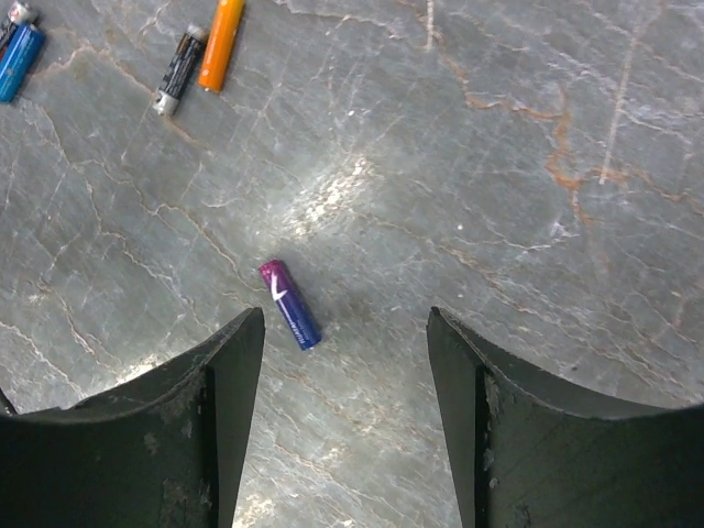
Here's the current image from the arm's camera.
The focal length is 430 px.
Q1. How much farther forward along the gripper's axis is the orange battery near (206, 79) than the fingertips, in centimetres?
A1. 10.7

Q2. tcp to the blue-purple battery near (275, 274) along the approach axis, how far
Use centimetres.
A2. 3.8

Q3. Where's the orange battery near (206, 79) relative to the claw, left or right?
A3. left

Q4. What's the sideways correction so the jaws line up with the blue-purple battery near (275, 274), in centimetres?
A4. left 3.0

